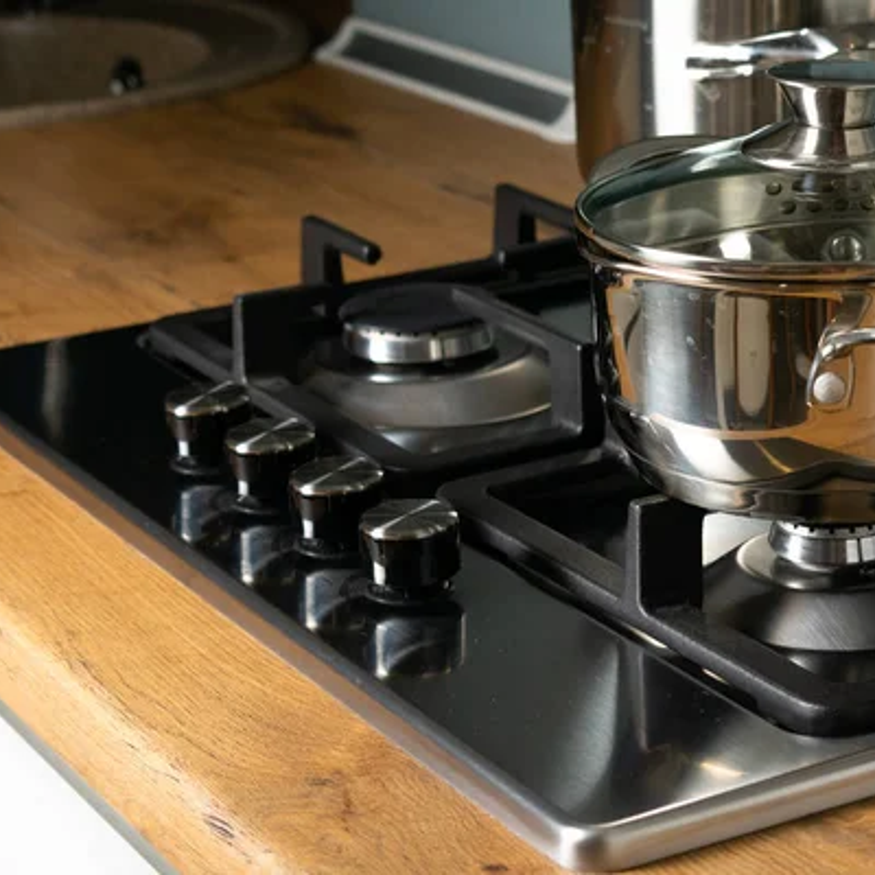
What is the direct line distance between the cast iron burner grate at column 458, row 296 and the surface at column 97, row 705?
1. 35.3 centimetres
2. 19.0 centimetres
1.
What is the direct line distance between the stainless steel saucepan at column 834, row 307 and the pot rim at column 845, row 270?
1.5 centimetres
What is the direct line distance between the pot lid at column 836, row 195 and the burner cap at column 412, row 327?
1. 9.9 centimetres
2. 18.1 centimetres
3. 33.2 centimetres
3.
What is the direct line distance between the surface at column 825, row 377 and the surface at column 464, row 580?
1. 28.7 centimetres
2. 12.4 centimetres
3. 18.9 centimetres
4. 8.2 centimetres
3.
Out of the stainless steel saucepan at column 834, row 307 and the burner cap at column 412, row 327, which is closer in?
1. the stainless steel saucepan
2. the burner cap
1.
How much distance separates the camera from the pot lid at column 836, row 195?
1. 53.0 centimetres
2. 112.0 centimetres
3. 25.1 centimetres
2.
